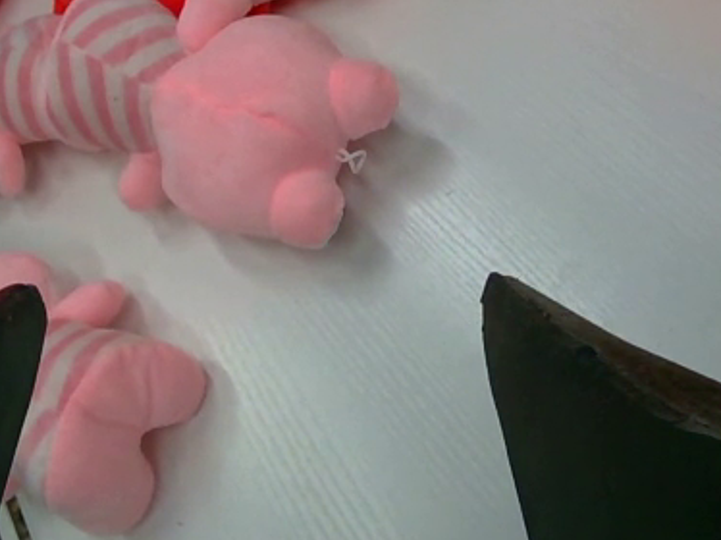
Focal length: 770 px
If the photo were flipped horizontally, which side would the pink striped toy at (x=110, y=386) be on, right or left?
Right

Would you be wrong to say the pink striped toy is in neither the centre nor the left of the picture?
Yes

